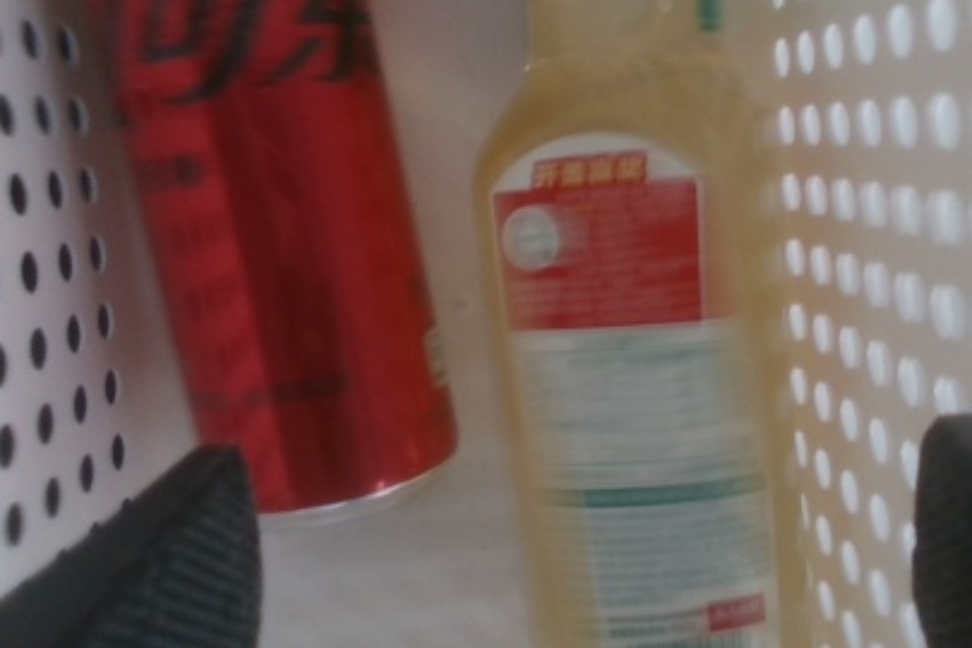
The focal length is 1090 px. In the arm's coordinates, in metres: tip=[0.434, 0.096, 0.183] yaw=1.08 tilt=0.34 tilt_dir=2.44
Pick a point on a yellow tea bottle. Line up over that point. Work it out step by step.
Yellow tea bottle: at (630, 286)
Going straight down, the gripper lands at: (552, 386)
Gap right in the image: about 0.015 m
Gap up in the image: about 0.019 m
Image right, in the arm's axes = (cos(yaw), sin(yaw)) = (cos(1.08), sin(1.08)) = (0.471, 0.882)
Image up, in the arm's axes = (-sin(yaw), cos(yaw)) = (-0.882, 0.471)
Move = gap right * image right + gap up * image up = 0.015 * (0.471, 0.882) + 0.019 * (-0.882, 0.471) = (-0.010, 0.022) m
Target = tip + move = (0.434, 0.096) + (-0.010, 0.022) = (0.424, 0.118) m
Length of the move = sqrt((-0.010)^2 + 0.022^2) = 0.024 m
Already lined up (within 0.02 m)? 0.024 >= 0.02, so no
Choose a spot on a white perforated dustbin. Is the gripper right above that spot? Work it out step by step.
White perforated dustbin: at (896, 142)
Going straight down, the gripper lands at: (552, 386)
Gap right in the image: about 0.064 m
Gap up in the image: about 0.044 m
Image right, in the arm's axes = (cos(yaw), sin(yaw)) = (cos(1.08), sin(1.08)) = (0.471, 0.882)
Image up, in the arm's axes = (-sin(yaw), cos(yaw)) = (-0.882, 0.471)
Move = gap right * image right + gap up * image up = 0.064 * (0.471, 0.882) + 0.044 * (-0.882, 0.471) = (-0.009, 0.077) m
Target = tip + move = (0.434, 0.096) + (-0.009, 0.077) = (0.425, 0.173) m
Length of the move = sqrt((-0.009)^2 + 0.077^2) = 0.078 m
Lined up (within 0.02 m)? 0.078 >= 0.02, so no
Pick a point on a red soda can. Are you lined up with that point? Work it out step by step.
Red soda can: at (248, 166)
Going straight down, the gripper lands at: (552, 386)
Gap right in the image: about -0.058 m
Gap up in the image: about 0.045 m
Image right, in the arm's axes = (cos(yaw), sin(yaw)) = (cos(1.08), sin(1.08)) = (0.471, 0.882)
Image up, in the arm's axes = (-sin(yaw), cos(yaw)) = (-0.882, 0.471)
Move = gap right * image right + gap up * image up = -0.058 * (0.471, 0.882) + 0.045 * (-0.882, 0.471) = (-0.067, -0.030) m
Target = tip + move = (0.434, 0.096) + (-0.067, -0.030) = (0.367, 0.066) m
Length of the move = sqrt((-0.067)^2 + (-0.030)^2) = 0.073 m
Lined up (within 0.02 m)? 0.073 >= 0.02, so no
